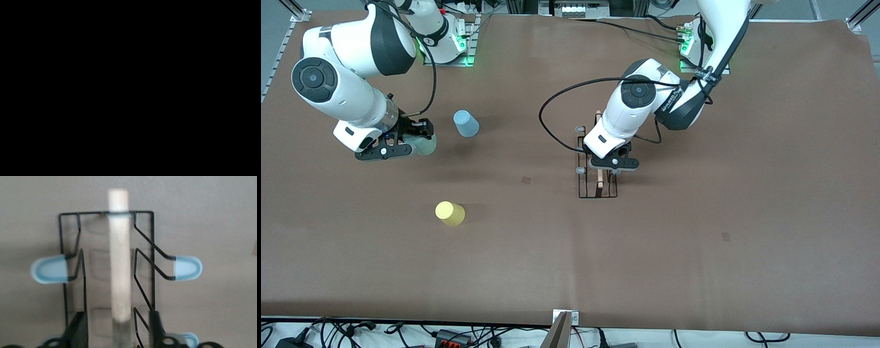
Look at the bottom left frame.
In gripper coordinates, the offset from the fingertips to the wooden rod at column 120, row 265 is 3 mm to the right, 46 mm up and 14 mm back.
